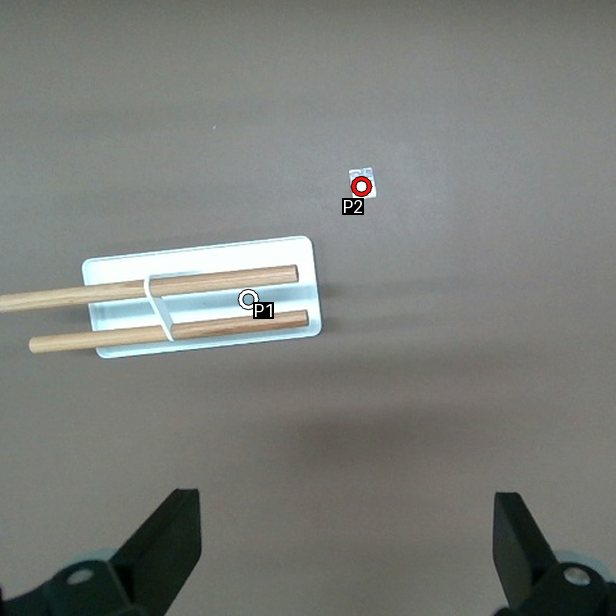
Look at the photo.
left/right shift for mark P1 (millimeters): 130 to the left
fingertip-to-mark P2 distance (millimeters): 407
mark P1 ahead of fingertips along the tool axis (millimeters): 369
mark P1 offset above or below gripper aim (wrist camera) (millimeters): 45 up
